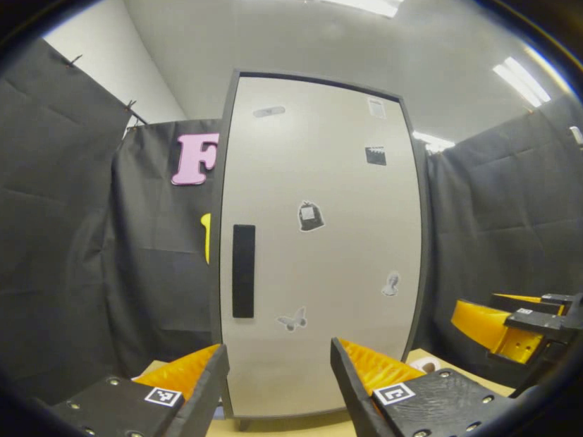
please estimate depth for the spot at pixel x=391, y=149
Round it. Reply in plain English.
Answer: The range from the camera to the spot at pixel x=391, y=149 is 0.43 metres.
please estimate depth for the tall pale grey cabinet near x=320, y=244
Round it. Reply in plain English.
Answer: The range from the camera to the tall pale grey cabinet near x=320, y=244 is 0.38 metres.
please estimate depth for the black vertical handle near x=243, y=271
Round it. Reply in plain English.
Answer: The range from the camera to the black vertical handle near x=243, y=271 is 0.35 metres.
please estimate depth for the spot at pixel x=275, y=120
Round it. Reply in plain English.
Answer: The range from the camera to the spot at pixel x=275, y=120 is 0.41 metres.
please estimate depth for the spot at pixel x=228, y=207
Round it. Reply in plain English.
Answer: The range from the camera to the spot at pixel x=228, y=207 is 0.36 metres.
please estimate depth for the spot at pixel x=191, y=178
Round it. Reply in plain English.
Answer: The range from the camera to the spot at pixel x=191, y=178 is 1.09 metres.
